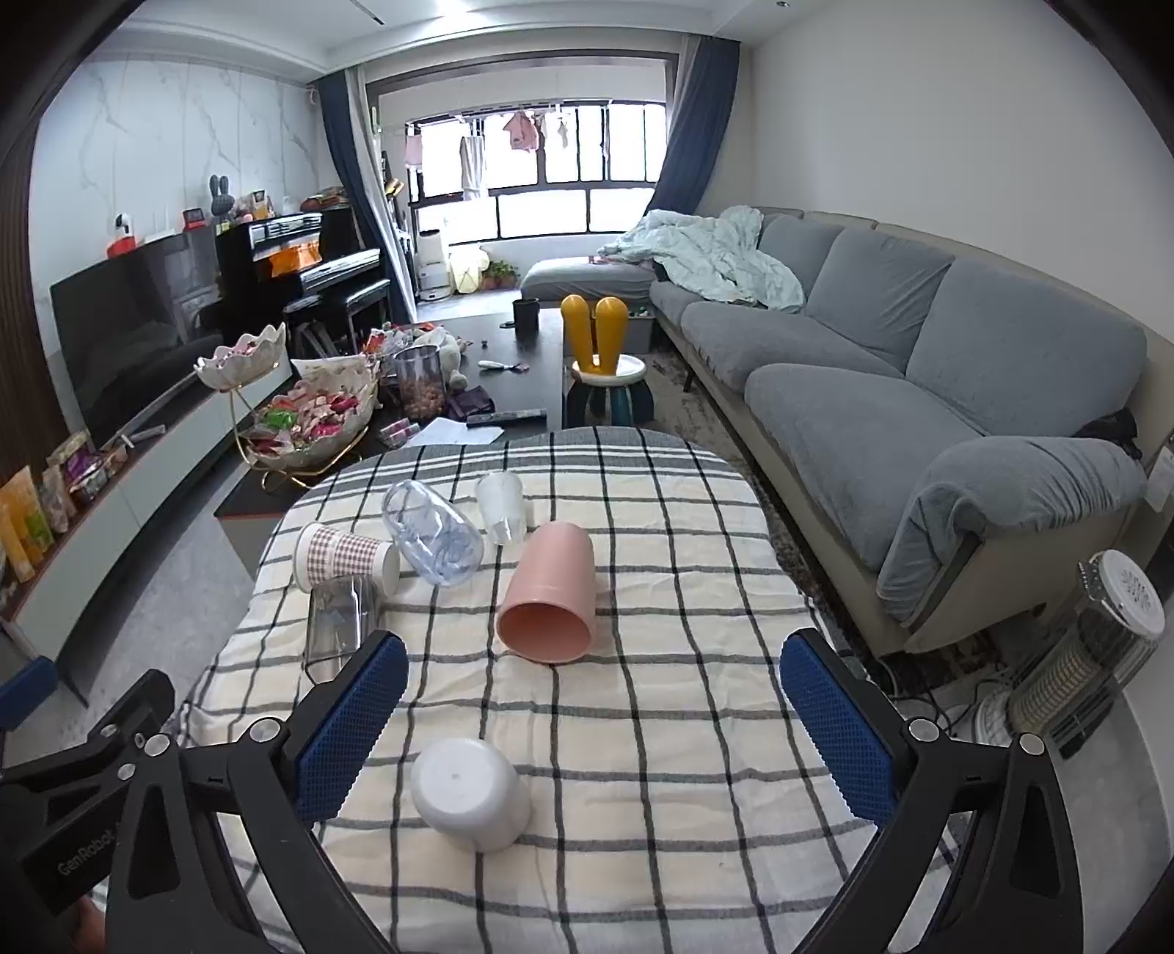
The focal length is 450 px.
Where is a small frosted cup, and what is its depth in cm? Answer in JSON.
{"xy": [503, 507], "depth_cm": 44.0}
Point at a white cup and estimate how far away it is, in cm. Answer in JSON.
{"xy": [470, 793], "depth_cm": 19.9}
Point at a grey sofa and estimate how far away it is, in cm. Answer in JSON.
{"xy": [918, 412], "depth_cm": 89.0}
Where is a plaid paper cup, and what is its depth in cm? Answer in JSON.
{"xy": [345, 556], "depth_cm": 36.1}
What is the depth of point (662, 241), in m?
2.26
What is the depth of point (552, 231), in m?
4.14
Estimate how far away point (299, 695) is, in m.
0.30
